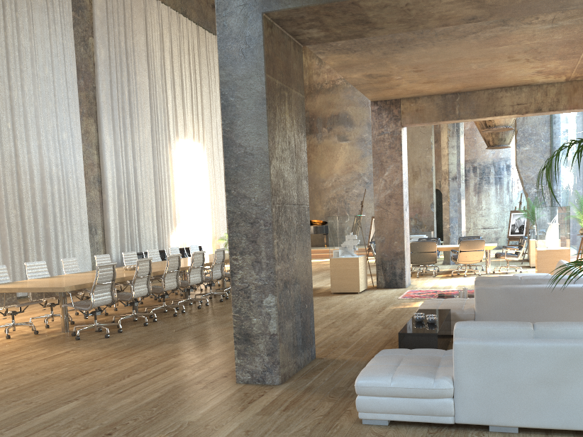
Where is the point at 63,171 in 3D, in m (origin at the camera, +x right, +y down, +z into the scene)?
(-5.63, -1.14, 15.70)

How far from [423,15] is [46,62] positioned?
1215 centimetres

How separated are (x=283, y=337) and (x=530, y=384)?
2.36 metres

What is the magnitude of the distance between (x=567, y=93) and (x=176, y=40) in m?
13.9

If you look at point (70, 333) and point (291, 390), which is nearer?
point (291, 390)

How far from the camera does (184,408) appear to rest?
496 cm

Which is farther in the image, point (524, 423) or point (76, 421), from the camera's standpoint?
point (76, 421)

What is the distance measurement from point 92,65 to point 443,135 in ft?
33.0

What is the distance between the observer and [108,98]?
1777 cm

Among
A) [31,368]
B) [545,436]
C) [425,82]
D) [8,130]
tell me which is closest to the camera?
[545,436]

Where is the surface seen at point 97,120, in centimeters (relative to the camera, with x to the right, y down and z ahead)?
(-530, -264, 1753)

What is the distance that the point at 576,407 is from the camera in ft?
12.7

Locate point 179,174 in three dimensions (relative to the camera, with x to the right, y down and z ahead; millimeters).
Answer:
(-3761, -1443, 21357)

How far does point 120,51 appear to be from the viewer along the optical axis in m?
18.5

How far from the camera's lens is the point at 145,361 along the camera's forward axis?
6836 millimetres

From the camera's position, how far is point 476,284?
24.1 ft

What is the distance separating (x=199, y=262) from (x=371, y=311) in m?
3.39

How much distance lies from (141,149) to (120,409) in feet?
49.1

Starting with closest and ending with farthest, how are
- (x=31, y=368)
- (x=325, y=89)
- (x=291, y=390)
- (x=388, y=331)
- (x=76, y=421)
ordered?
(x=76, y=421) < (x=291, y=390) < (x=31, y=368) < (x=388, y=331) < (x=325, y=89)

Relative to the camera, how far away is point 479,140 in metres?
25.2

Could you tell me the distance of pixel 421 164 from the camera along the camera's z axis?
1958 cm

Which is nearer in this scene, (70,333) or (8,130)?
(70,333)

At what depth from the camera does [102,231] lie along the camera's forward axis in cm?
1736
